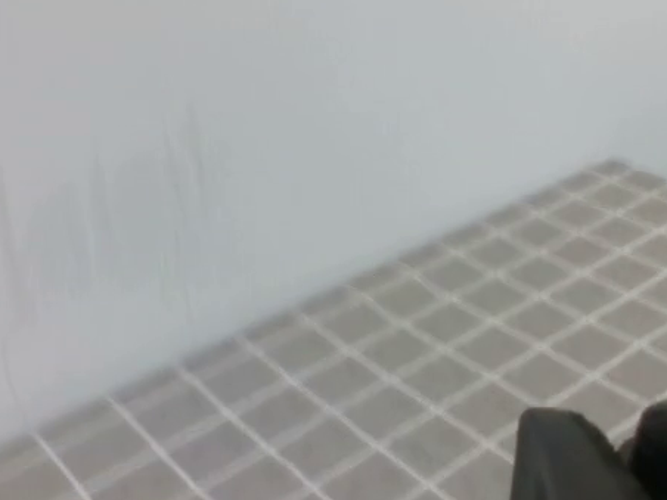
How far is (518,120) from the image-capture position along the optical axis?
688 mm

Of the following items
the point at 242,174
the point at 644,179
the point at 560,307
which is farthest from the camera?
the point at 644,179

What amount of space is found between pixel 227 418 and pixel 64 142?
0.181 meters

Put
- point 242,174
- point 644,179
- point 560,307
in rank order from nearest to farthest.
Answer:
point 242,174 < point 560,307 < point 644,179

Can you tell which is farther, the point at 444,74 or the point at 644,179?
the point at 644,179

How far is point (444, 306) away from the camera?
60.7 centimetres

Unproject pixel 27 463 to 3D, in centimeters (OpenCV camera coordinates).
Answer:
(-16.9, 11.8, 48.4)

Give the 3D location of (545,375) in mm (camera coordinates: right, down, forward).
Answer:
(127, 76, 542)

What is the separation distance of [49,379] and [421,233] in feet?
0.968

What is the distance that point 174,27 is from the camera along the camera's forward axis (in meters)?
0.464

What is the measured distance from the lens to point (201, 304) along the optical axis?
55.6 centimetres

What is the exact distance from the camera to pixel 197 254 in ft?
1.763

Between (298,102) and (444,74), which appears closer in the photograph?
(298,102)

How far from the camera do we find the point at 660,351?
561mm

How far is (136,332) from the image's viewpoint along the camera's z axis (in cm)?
53.1

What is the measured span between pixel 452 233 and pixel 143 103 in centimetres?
29.9

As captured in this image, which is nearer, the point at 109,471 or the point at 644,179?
the point at 109,471

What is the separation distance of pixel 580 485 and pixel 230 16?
0.429m

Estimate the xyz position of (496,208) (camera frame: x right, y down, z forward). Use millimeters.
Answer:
(129, -33, 719)

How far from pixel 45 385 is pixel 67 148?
0.466ft

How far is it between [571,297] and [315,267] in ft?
0.572

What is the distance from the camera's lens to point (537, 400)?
0.522 meters

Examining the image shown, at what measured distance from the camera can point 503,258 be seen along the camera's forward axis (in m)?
0.656
